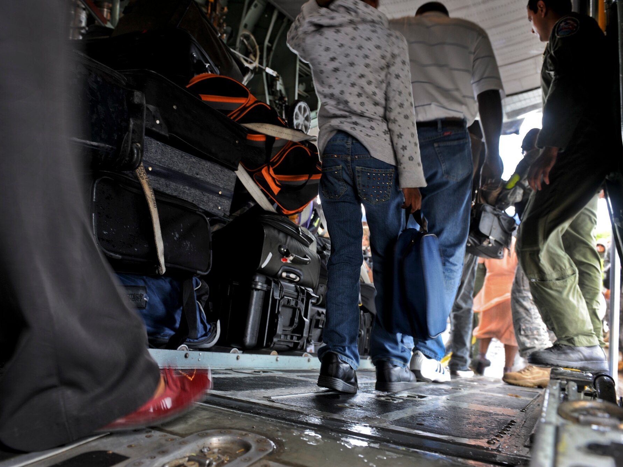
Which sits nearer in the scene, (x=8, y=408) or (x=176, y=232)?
(x=8, y=408)

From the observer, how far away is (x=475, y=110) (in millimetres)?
2285

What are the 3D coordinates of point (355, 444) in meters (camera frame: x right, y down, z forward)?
(0.09, 0.43, 0.93)

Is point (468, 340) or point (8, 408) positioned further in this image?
point (468, 340)

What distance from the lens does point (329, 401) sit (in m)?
1.44

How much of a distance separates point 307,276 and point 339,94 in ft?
4.12

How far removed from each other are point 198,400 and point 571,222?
2.14m

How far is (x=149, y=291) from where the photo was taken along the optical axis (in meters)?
1.89

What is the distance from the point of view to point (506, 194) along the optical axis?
10.4ft

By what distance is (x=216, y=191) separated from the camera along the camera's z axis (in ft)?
7.08

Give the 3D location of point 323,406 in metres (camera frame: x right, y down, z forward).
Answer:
(0.03, 0.50, 1.32)

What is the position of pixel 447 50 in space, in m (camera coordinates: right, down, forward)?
(0.66, -0.89, 2.22)

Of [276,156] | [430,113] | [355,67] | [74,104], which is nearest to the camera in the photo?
[74,104]

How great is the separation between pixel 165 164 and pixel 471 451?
5.04 ft

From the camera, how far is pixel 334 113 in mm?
1810

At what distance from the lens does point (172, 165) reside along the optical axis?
193 cm

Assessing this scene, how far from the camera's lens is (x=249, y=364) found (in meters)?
2.34

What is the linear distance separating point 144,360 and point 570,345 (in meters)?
1.99

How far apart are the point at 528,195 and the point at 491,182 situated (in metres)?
0.62

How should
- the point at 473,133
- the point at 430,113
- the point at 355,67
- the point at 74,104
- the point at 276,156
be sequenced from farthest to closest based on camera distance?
the point at 473,133 → the point at 276,156 → the point at 430,113 → the point at 355,67 → the point at 74,104

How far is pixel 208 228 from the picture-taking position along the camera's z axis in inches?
81.3

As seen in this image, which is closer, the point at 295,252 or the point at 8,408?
the point at 8,408

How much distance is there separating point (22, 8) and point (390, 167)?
131cm
